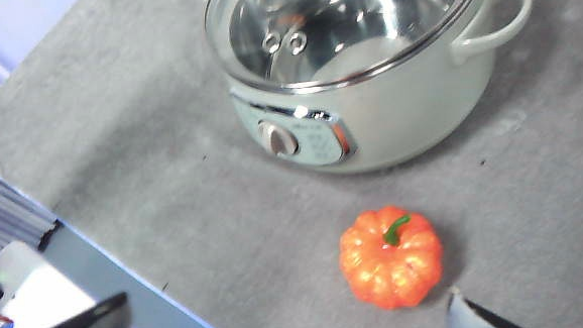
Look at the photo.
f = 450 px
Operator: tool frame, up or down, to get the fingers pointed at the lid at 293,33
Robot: up
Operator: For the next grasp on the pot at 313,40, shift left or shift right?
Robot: right
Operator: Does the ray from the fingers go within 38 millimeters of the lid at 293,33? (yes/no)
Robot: no
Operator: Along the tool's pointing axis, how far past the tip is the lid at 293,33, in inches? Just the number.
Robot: 16.2
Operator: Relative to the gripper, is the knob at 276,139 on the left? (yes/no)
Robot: yes
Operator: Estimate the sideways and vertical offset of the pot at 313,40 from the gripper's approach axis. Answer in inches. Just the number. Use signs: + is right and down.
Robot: 1.0, -2.8
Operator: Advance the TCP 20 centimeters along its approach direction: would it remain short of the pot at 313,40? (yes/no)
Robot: yes
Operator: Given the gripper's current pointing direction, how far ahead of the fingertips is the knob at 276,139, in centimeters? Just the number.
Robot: 26.6
